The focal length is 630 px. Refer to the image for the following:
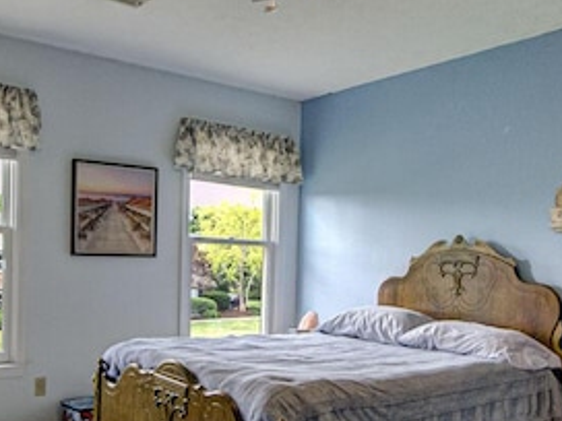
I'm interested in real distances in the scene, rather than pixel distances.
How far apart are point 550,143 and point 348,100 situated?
168 cm

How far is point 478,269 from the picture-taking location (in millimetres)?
4103

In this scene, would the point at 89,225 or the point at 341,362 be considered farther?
the point at 89,225

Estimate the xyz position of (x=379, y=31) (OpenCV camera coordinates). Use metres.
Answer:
(0.56, -1.05, 3.82)

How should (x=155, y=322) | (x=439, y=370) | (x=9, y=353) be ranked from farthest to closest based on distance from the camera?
1. (x=155, y=322)
2. (x=9, y=353)
3. (x=439, y=370)

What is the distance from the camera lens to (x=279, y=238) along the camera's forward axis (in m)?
5.28

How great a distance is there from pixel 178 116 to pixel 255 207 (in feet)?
3.43

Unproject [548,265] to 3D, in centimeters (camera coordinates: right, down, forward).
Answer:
(154, 32, 384)

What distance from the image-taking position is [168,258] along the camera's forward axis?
4.58 metres

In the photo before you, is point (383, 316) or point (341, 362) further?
point (383, 316)

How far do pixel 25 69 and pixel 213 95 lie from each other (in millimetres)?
1465

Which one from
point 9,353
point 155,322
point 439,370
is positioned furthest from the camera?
point 155,322

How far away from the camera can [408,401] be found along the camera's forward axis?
269 centimetres

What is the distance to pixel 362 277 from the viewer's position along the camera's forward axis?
15.9ft

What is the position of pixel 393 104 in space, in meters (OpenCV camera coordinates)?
(0.81, -0.78, 4.75)

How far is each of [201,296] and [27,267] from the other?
4.66 feet

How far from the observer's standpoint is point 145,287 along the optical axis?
14.6 ft

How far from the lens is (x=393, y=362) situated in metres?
3.21

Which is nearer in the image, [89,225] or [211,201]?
[89,225]

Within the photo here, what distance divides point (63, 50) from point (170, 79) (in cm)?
83

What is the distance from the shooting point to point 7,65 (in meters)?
3.83

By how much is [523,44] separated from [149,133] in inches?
98.4

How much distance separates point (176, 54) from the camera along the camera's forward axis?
4.23 metres
